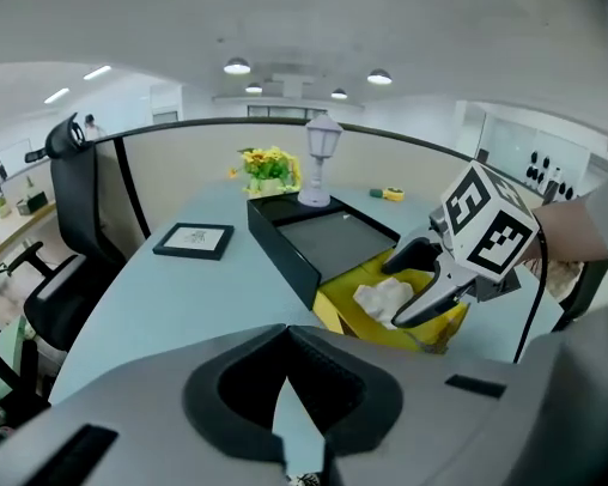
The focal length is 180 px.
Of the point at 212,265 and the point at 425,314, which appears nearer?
the point at 425,314

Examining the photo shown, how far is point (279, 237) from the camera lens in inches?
11.18

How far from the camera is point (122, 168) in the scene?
56.3cm

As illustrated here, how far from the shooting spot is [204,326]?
22.0cm

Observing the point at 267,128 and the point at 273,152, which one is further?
the point at 267,128

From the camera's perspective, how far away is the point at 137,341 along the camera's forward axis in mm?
172

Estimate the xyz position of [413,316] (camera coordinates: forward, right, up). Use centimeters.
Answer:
(15.8, 10.7, -7.1)

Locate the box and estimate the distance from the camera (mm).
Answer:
[344,293], 246 mm

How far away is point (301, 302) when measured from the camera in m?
0.279

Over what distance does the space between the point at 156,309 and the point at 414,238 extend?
40.6 centimetres

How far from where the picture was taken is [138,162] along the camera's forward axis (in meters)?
0.577

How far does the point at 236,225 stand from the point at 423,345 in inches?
17.65

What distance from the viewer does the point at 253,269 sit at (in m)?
0.321

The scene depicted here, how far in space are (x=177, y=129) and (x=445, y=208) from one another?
0.867 meters

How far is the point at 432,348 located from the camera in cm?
22.5

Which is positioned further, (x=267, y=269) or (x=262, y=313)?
(x=267, y=269)

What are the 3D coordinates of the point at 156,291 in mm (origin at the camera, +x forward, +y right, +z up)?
(244, -249, -86)

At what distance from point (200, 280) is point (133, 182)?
2.659ft
